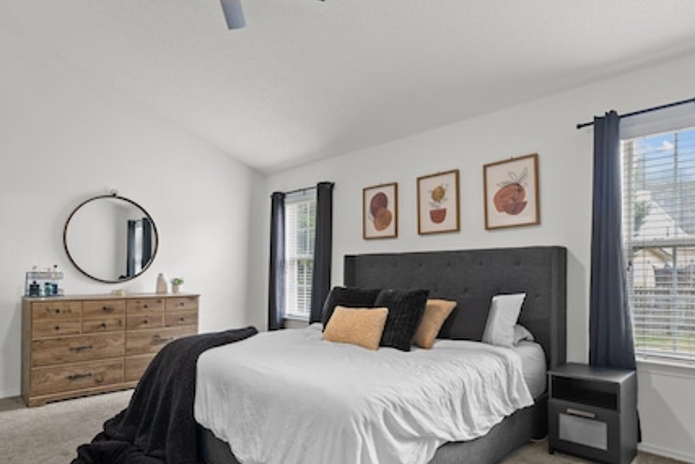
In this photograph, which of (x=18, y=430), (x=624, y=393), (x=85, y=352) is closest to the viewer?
(x=624, y=393)

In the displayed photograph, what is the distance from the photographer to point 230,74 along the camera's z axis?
411 cm

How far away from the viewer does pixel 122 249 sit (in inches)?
190

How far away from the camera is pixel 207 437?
8.24 ft

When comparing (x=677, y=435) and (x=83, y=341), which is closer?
(x=677, y=435)

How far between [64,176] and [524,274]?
4369 millimetres

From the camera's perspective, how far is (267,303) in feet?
18.8

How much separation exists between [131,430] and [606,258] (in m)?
3.33

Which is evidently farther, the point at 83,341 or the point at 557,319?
the point at 83,341

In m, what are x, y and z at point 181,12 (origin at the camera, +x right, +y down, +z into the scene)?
(-1.25, -1.63, 3.55)

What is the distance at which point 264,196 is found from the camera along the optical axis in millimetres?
6118

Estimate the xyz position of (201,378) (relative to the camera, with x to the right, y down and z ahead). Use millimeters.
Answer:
(-848, 852, 2529)

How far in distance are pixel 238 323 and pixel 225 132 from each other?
2.38 metres

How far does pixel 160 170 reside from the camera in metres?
5.16

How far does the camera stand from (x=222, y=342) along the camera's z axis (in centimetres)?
291

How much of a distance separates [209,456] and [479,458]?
5.06 ft

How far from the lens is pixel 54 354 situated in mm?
3835

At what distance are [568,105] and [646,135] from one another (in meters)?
0.59

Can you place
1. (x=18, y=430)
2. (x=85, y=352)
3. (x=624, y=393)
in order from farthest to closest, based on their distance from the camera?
1. (x=85, y=352)
2. (x=18, y=430)
3. (x=624, y=393)

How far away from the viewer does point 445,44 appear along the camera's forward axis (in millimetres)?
3244

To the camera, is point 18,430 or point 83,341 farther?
point 83,341

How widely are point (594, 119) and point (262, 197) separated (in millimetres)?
4051

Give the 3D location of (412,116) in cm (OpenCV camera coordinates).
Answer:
(58, -102, 418)
